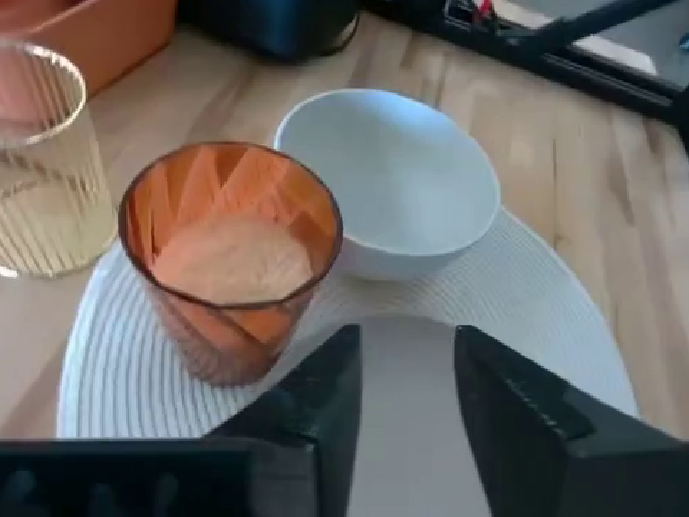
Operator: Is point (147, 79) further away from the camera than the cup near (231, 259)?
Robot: Yes.
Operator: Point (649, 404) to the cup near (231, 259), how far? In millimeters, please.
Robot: 307 mm.
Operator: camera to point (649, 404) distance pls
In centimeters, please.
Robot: 32.1 cm.
